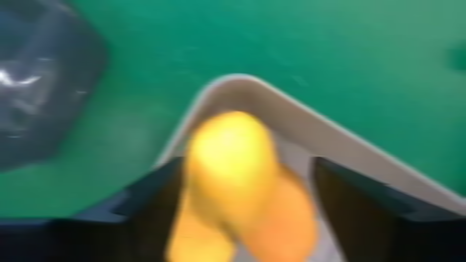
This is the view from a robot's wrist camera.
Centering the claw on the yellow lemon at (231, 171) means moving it 1.1 centimetres to the left and 0.1 centimetres down.
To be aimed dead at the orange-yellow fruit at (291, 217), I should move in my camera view down.
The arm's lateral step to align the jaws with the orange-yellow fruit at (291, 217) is 3.0 centimetres to the right.
